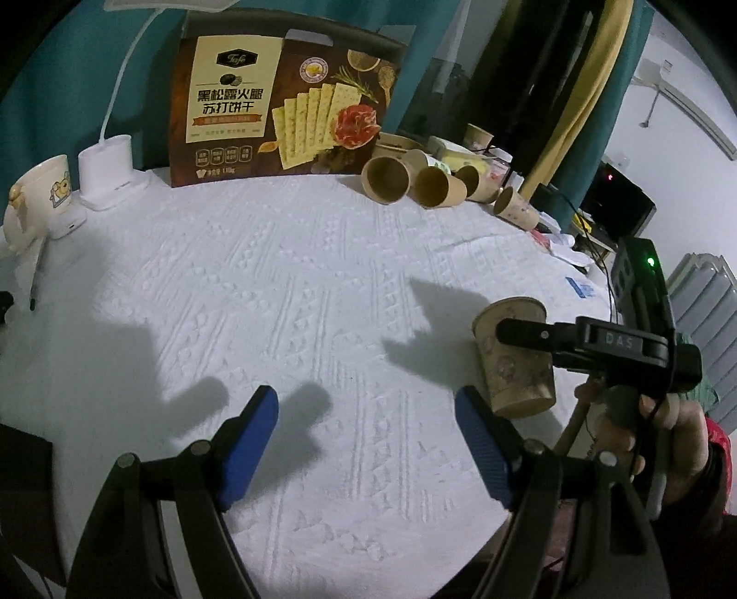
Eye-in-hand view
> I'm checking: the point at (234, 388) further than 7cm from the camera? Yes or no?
Yes
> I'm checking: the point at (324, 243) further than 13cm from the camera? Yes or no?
Yes
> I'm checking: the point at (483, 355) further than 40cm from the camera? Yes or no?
No
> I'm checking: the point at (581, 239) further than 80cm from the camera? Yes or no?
Yes
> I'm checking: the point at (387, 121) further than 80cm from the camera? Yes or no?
No
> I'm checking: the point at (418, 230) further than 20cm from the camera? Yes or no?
Yes
